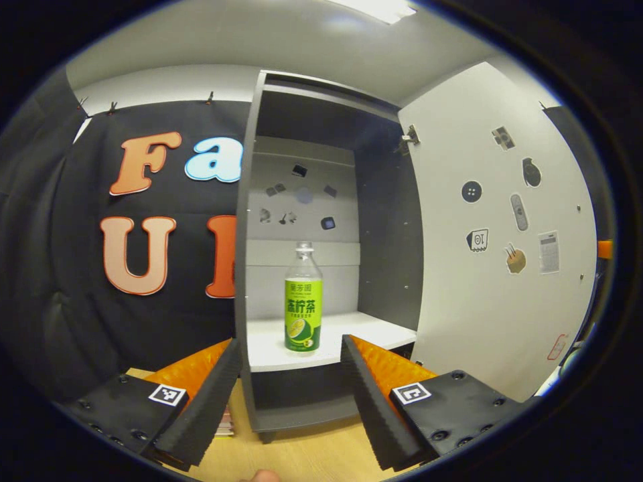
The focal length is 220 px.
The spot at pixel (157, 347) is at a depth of 52.2 centimetres.
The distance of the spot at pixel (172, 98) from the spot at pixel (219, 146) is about 50.5 centimetres.
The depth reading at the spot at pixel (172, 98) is 63.9 centimetres.
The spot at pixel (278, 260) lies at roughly 57.7 centimetres from the camera.
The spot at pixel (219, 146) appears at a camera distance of 71.3 centimetres.
